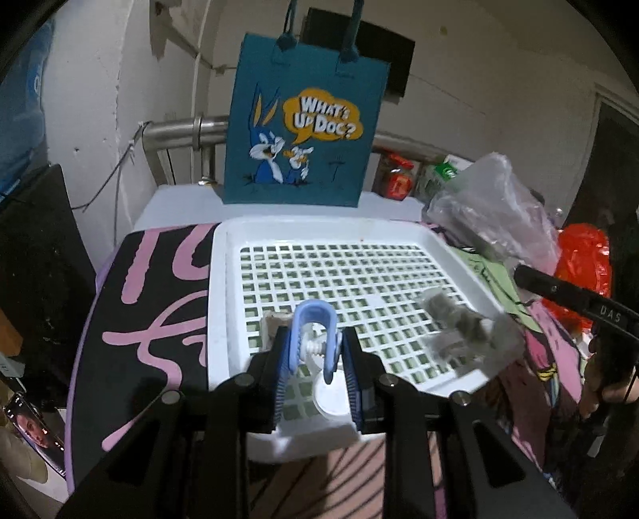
How much distance separates the camera from pixel x=261, y=153, in cm?
Answer: 36.9 centimeters.
Tell me if pixel x=147, y=133 is beyond 15 centimeters from the camera.
Answer: Yep.
Pixel x=386, y=357 further away than pixel x=273, y=359?
Answer: Yep.
Is pixel x=199, y=228 out past 20 centimeters from the camera?
Answer: Yep.
